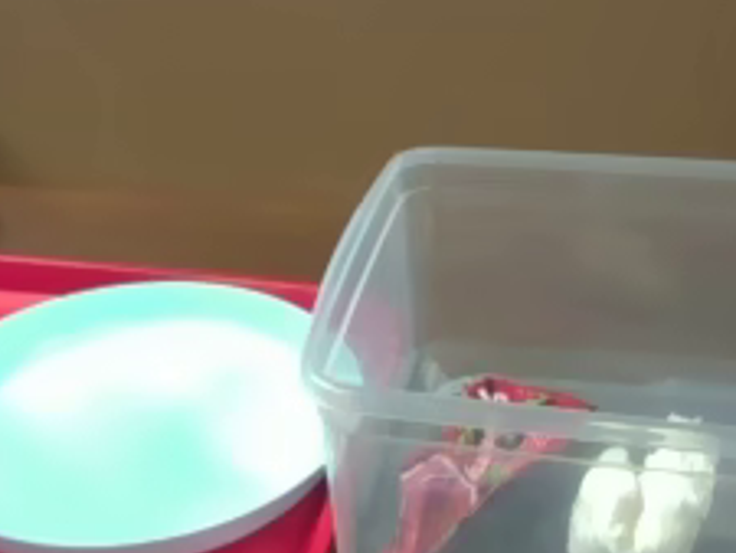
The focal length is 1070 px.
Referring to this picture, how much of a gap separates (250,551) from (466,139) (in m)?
0.314

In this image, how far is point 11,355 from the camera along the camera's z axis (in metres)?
0.470

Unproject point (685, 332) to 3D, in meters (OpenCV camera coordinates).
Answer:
(0.131, 0.023, 0.447)

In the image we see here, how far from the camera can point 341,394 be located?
28.4cm

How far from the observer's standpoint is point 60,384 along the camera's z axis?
1.524 ft

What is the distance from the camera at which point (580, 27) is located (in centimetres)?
57.2

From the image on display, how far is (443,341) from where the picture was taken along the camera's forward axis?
46.3cm

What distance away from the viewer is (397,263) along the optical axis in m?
0.401

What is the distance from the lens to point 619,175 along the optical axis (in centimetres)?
41.5

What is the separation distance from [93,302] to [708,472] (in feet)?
1.037

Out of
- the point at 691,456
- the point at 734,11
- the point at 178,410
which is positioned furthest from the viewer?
the point at 734,11

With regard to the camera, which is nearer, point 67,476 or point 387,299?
point 387,299

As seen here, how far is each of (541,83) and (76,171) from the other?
0.298 metres

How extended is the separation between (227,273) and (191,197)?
111mm

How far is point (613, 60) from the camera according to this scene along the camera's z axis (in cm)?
57.7

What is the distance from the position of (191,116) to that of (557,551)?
1.381 ft

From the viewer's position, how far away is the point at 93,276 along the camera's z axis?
53.1 cm

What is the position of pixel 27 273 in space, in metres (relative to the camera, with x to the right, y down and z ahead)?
(-0.175, -0.002, 0.539)

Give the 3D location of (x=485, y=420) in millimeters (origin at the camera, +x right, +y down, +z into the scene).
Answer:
(30, 37, 274)

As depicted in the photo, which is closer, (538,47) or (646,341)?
(646,341)

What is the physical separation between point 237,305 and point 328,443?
0.212 m

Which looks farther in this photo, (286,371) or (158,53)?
(158,53)

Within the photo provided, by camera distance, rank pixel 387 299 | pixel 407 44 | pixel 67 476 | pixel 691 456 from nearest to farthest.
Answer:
pixel 691 456 → pixel 387 299 → pixel 67 476 → pixel 407 44
